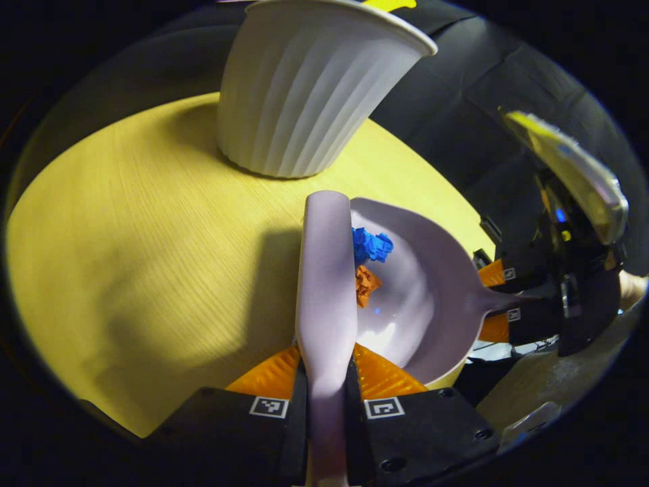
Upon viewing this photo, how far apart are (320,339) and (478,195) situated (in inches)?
40.73

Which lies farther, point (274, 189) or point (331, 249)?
point (274, 189)

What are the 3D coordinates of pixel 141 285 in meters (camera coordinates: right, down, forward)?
(-0.161, 0.040, 0.136)

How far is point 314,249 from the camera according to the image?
0.125 m

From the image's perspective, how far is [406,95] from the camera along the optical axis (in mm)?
421

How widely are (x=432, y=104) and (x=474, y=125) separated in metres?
0.165

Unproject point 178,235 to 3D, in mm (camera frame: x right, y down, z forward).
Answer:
(-139, -9, 172)

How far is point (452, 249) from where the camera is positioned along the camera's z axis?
188 mm

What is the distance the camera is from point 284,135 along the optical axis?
171 millimetres

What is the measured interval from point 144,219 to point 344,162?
0.282 metres

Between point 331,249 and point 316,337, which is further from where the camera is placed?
point 331,249

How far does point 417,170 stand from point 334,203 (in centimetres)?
34.0

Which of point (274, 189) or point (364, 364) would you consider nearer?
point (364, 364)

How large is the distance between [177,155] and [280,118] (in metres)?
0.163

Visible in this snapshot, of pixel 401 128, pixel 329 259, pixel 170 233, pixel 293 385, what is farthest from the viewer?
pixel 401 128

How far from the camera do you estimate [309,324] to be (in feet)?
0.332

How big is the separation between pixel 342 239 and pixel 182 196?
182mm

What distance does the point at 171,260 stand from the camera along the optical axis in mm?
160

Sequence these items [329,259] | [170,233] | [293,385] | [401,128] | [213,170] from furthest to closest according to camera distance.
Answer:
[401,128] > [213,170] > [170,233] > [329,259] > [293,385]

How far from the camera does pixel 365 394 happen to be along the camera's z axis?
73mm

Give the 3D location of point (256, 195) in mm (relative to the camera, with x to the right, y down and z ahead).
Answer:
(-74, -61, 224)

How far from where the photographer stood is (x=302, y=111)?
0.477 ft

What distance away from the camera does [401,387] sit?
0.250 ft
